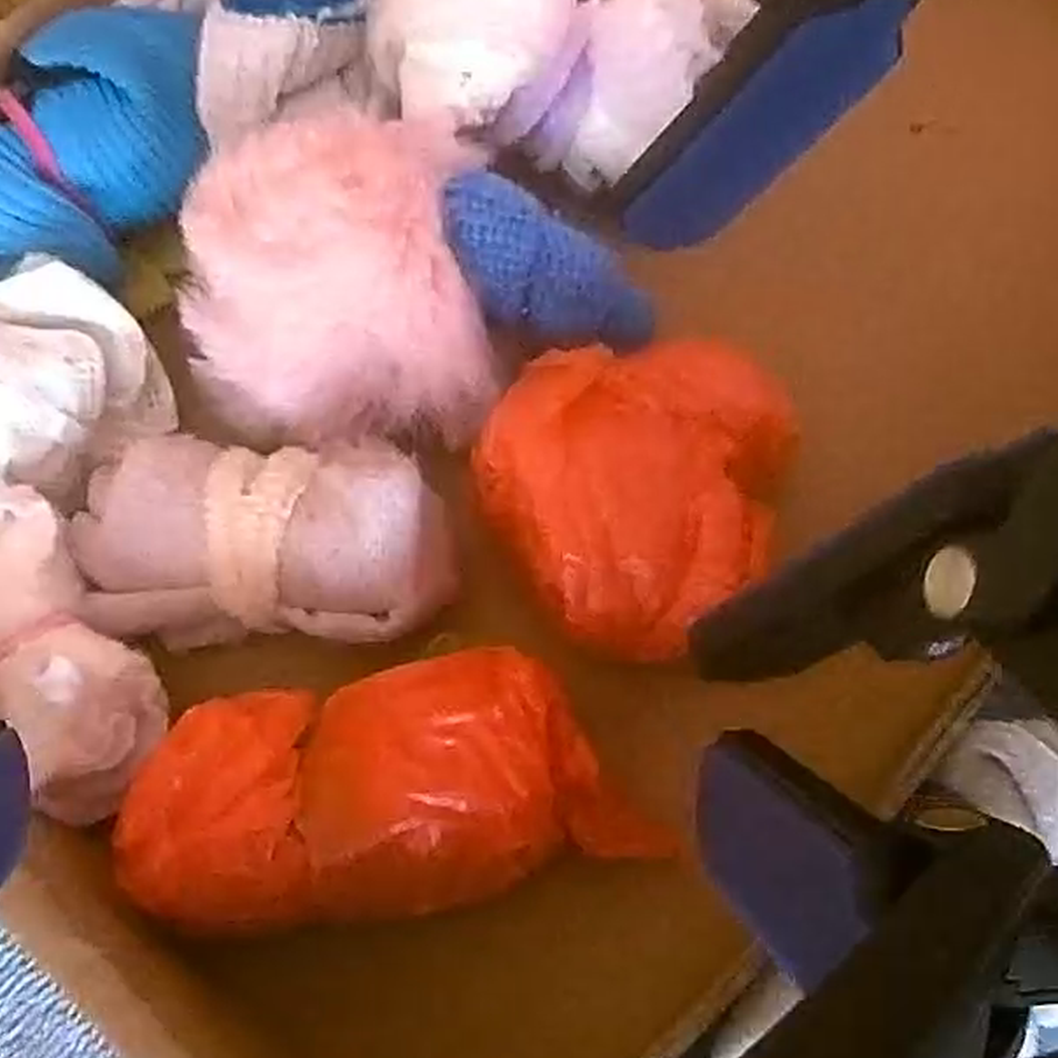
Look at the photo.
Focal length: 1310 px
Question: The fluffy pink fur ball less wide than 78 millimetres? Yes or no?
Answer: Yes

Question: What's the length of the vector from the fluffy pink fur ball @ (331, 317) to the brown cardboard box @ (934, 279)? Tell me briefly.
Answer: They're about 119 millimetres apart.

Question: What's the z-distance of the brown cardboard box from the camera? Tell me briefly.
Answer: It's 234 millimetres away.

